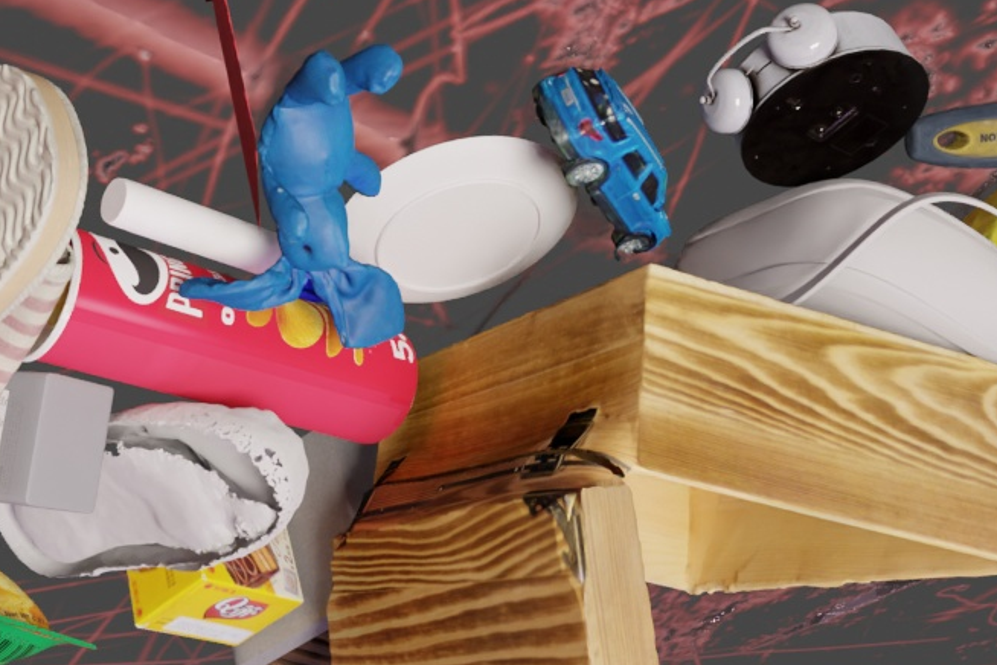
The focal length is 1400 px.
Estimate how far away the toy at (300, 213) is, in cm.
64.1
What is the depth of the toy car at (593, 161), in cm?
68.7
